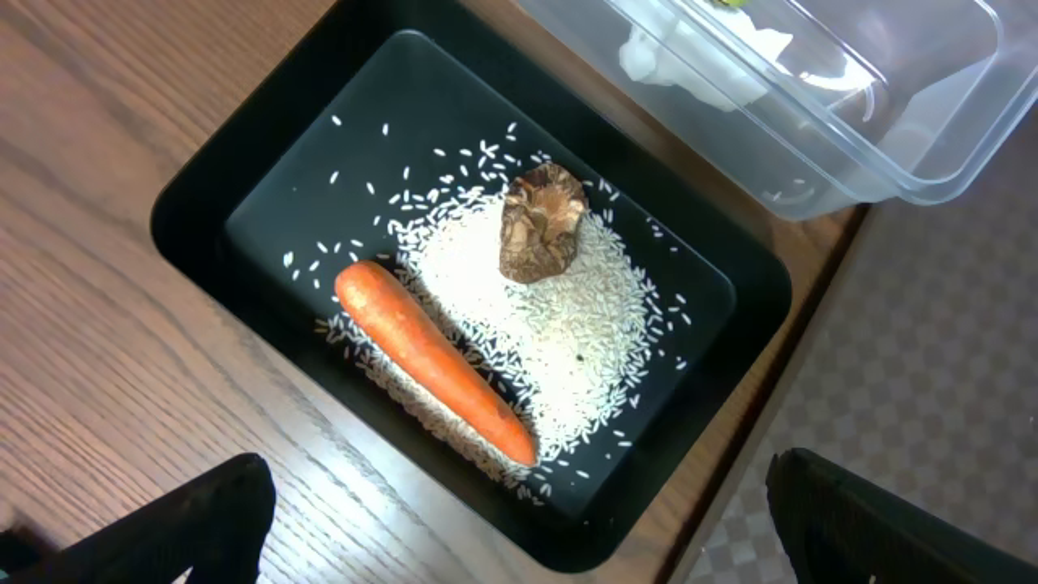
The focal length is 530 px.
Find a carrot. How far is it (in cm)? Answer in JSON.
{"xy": [380, 305], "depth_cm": 25.3}
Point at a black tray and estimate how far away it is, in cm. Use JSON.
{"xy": [445, 86], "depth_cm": 29.6}
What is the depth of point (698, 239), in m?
0.286
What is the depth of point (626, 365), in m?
0.286
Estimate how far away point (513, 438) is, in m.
0.266
